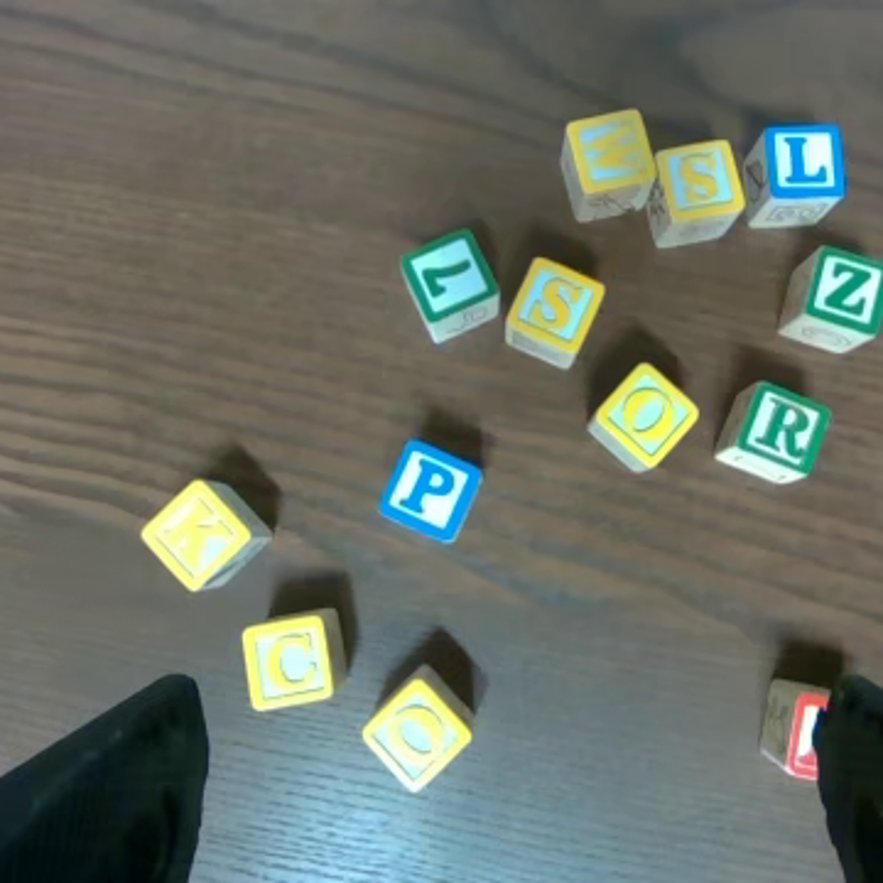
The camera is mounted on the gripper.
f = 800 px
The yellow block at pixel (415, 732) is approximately 3.4 cm in width.
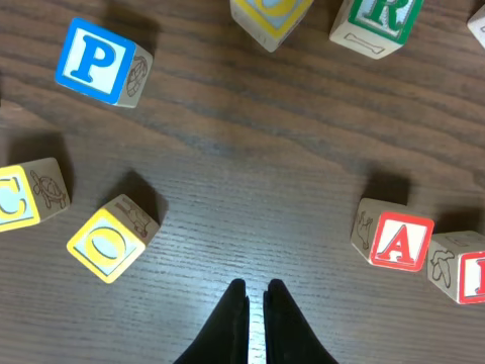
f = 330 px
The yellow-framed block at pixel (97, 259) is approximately 3.0 cm in width.
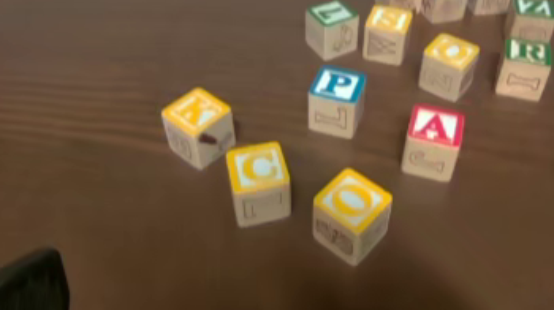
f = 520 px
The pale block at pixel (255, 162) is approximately 2.9 cm in width.
